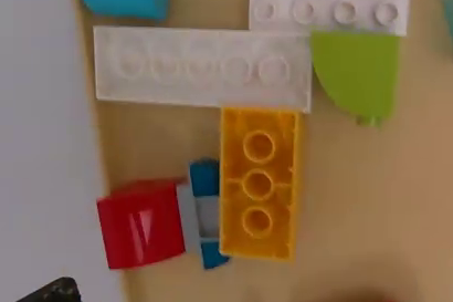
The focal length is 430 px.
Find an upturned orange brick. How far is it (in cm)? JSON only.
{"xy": [260, 184], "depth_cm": 18.5}
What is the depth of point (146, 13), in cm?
18.7
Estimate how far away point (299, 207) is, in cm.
20.5
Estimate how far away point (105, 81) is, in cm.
19.4
